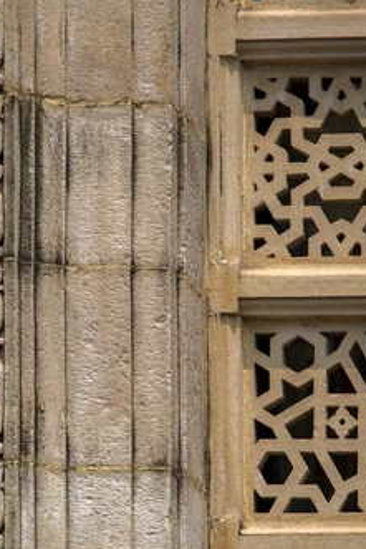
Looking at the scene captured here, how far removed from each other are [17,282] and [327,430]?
1553 millimetres

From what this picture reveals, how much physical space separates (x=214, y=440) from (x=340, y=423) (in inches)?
19.6

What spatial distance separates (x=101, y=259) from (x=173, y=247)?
0.28 m

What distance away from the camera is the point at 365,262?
1730cm

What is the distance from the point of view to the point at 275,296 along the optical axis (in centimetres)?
1721

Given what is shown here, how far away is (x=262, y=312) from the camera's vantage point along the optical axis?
17.3 metres

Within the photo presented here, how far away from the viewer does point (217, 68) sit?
17.5m

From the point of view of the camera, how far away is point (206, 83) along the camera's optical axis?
17445 millimetres

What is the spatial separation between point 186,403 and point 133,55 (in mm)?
1315

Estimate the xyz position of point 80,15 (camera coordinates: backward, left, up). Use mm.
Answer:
(-16647, 385, 969)

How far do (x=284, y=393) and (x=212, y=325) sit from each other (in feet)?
1.26

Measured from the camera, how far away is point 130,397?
643 inches

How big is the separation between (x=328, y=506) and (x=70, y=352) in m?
1.38

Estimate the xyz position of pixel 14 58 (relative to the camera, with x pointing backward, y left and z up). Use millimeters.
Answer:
(-16503, 628, 801)

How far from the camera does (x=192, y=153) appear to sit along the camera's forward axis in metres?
16.9

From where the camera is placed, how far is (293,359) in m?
17.6

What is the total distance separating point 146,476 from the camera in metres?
16.2

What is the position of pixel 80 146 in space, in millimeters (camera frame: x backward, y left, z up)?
(-16486, 381, 474)
